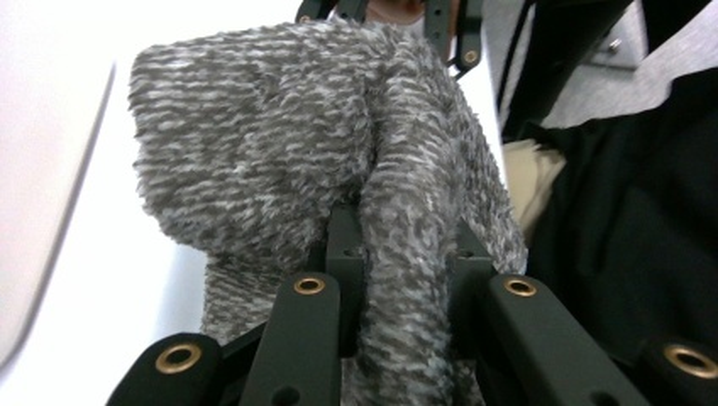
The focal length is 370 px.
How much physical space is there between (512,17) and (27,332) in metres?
1.508

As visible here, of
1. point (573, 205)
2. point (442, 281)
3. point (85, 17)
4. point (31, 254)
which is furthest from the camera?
point (573, 205)

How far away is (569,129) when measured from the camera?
1.318 ft

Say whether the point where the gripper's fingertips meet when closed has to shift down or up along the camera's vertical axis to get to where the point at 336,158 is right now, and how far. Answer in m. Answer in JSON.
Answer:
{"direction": "up", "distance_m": 0.019}

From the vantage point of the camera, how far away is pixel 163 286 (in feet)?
0.708

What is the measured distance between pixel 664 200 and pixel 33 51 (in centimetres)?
43.2

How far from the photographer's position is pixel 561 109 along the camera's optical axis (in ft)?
3.832

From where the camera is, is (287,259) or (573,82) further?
(573,82)

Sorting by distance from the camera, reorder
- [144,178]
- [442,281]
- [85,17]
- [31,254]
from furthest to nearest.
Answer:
[85,17]
[31,254]
[144,178]
[442,281]

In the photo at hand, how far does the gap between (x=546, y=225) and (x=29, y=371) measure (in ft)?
1.242

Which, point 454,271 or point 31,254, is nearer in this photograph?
point 454,271

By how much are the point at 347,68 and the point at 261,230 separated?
0.163ft

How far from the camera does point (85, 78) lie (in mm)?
237

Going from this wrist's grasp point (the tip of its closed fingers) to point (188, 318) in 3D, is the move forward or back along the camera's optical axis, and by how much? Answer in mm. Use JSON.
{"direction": "forward", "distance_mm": 96}

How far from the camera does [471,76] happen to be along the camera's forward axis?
0.979 ft

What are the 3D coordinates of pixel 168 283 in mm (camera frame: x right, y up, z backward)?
(-113, -48, -217)

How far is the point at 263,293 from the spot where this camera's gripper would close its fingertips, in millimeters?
47

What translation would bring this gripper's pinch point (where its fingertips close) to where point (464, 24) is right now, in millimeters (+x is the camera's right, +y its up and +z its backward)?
(40, 91, -57)

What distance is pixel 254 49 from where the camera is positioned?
0.317ft

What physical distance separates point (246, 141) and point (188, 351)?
0.056 m

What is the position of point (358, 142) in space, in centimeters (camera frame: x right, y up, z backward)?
(0.0, 1.5, -9.4)

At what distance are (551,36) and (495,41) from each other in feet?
3.130

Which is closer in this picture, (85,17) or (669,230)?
(85,17)

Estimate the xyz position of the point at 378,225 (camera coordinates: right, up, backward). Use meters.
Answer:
(0.004, -0.005, -0.080)

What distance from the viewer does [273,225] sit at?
10.2 centimetres

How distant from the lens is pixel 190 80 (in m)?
0.096

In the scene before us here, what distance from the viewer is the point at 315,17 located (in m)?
0.181
